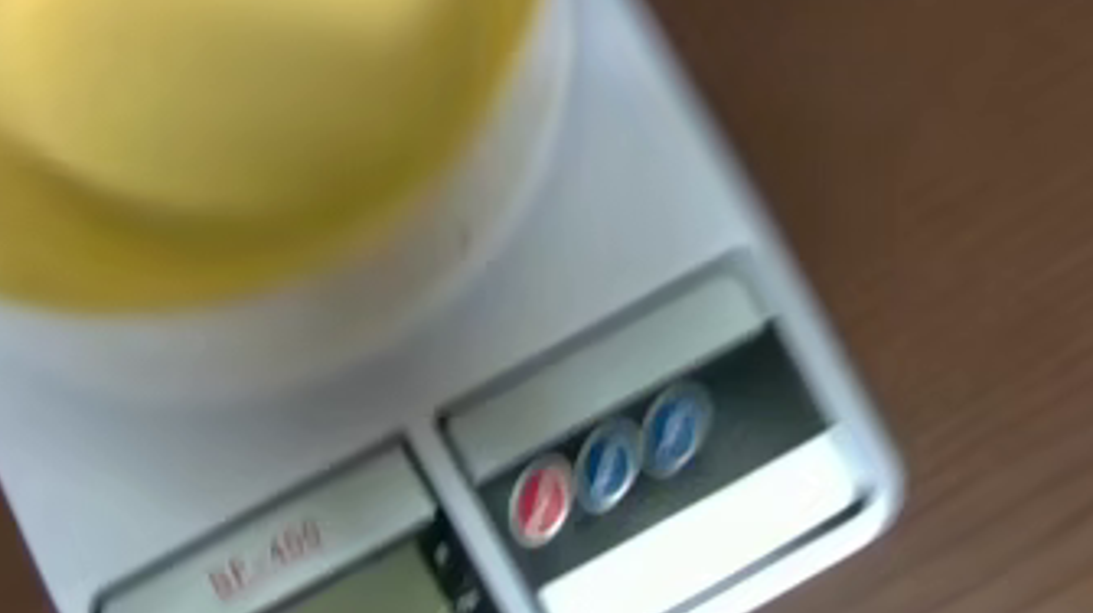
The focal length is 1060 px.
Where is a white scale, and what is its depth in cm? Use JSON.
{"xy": [595, 458], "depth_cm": 20.3}
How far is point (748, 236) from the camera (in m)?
0.207
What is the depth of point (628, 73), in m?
0.210
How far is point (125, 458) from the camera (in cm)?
20.1
